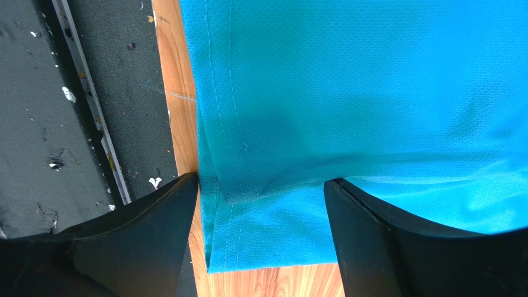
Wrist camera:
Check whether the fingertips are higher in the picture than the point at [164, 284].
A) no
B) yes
B

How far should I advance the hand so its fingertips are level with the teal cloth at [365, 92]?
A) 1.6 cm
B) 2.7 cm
A

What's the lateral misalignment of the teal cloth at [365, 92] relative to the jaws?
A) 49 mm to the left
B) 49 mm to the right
B

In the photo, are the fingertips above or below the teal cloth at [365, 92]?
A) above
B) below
B

